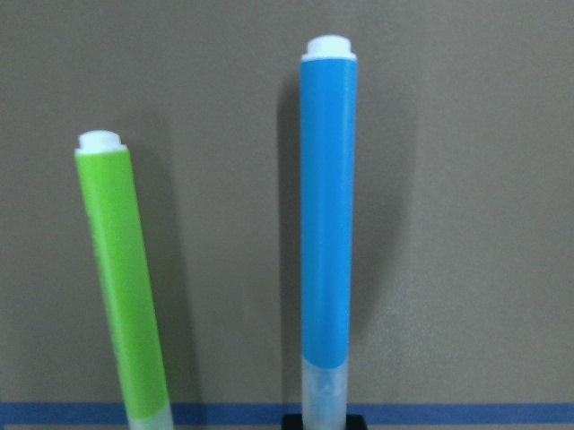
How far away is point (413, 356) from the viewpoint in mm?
160

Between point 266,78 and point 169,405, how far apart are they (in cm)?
12.1

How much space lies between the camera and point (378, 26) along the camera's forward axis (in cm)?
13.1

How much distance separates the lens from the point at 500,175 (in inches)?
5.70

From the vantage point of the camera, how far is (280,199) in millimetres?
143

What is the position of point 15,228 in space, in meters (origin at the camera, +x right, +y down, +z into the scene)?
(-0.093, 0.005, 0.141)

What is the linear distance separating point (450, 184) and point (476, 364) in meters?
0.074

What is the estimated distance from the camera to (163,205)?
141 millimetres

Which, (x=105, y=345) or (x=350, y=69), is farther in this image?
(x=105, y=345)

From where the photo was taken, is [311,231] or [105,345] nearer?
[311,231]

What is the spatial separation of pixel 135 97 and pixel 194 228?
0.047 meters

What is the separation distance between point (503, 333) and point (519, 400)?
1.28 inches

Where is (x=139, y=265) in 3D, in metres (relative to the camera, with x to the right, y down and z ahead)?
(-0.048, 0.017, 0.135)

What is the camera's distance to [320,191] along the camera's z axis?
0.405 feet

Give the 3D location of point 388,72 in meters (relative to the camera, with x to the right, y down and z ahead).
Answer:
(0.033, -0.046, 0.135)

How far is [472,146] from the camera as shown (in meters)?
0.142

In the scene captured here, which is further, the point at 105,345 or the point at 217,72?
the point at 105,345

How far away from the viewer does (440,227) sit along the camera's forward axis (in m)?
0.148

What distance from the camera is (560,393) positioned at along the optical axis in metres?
0.167

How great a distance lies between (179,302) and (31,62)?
92 millimetres

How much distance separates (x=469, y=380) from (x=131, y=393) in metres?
0.128
